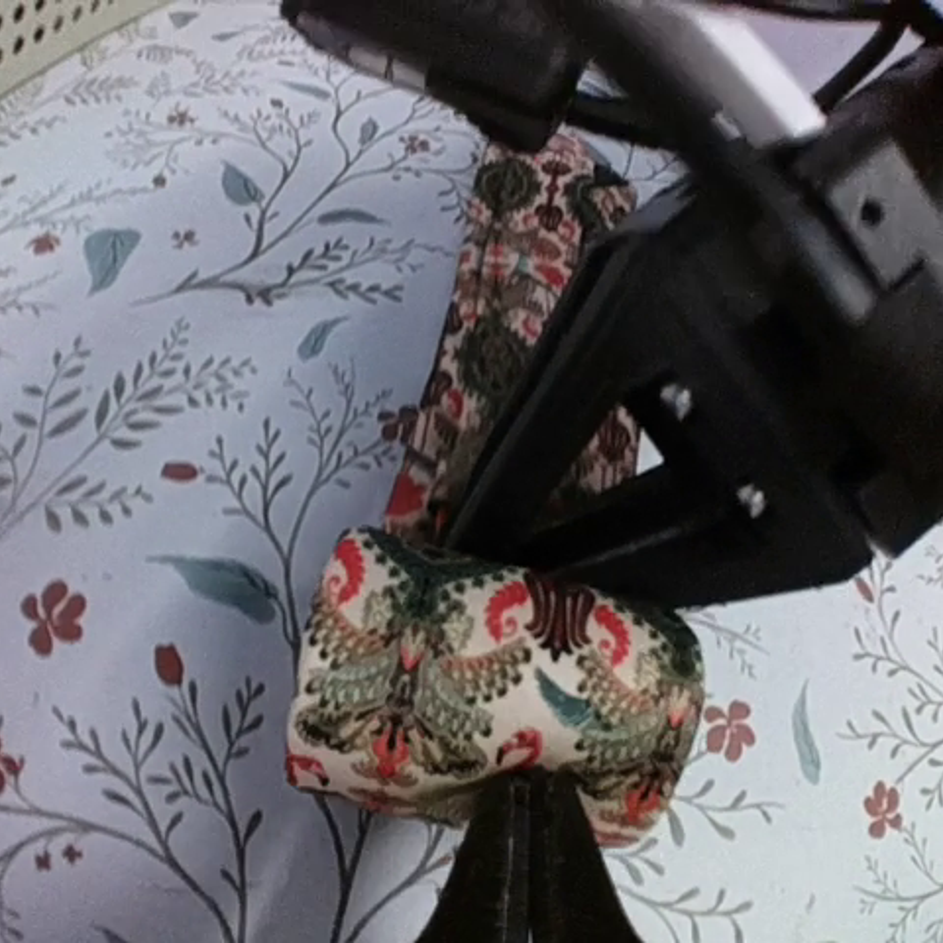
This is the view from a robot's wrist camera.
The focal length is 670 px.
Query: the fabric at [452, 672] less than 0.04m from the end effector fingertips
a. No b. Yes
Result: b
